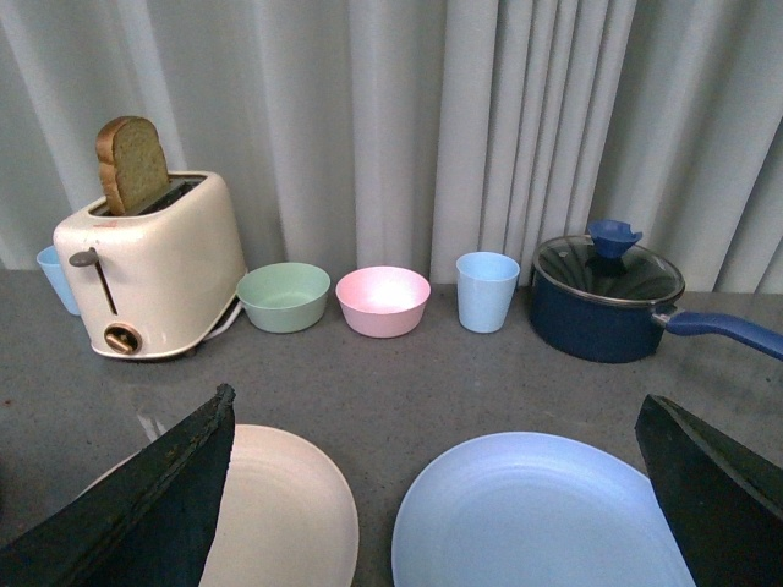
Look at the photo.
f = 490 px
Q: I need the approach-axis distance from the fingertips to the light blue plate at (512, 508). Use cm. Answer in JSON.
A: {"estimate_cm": 17.7}
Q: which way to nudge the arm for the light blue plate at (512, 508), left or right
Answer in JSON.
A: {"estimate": "right"}
